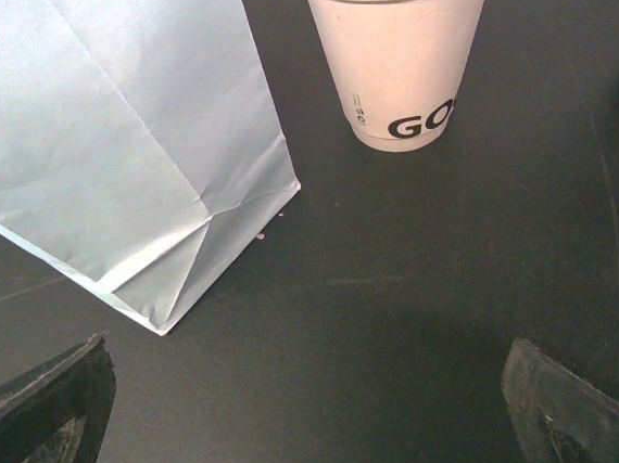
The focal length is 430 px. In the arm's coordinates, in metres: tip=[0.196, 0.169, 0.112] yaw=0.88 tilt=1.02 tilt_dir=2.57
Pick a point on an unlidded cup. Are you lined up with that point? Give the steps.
Unlidded cup: pixel (395, 17)
Going straight down, the gripper lands at: (354, 420)
Gap right in the picture: about 0.034 m
Gap up in the picture: about 0.131 m
Picture right, in the arm's axes = (cos(yaw), sin(yaw)) = (cos(0.88), sin(0.88)) = (0.637, 0.771)
Picture up, in the arm's axes = (-sin(yaw), cos(yaw)) = (-0.771, 0.637)
Move = gap right * picture right + gap up * picture up = 0.034 * (0.637, 0.771) + 0.131 * (-0.771, 0.637) = (-0.079, 0.110) m
Goal = tip + move = (0.196, 0.169) + (-0.079, 0.110) = (0.117, 0.279) m
Length of the move = sqrt((-0.079)^2 + 0.110^2) = 0.135 m
Lined up (within 0.02 m)? 0.135 >= 0.02, so no
